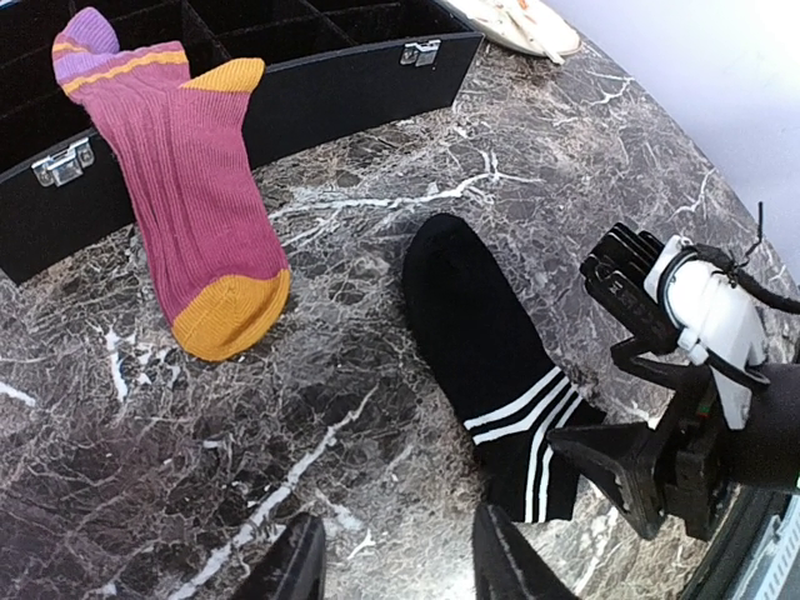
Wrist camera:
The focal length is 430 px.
If the gripper swept sideways toward the sock near (170, 128), which of its sides, right or left, would the gripper reach last, as seen from the camera?
Options: right | left
left
Does the sock near (170, 128) fall inside the left half of the frame?
Options: yes | no
yes
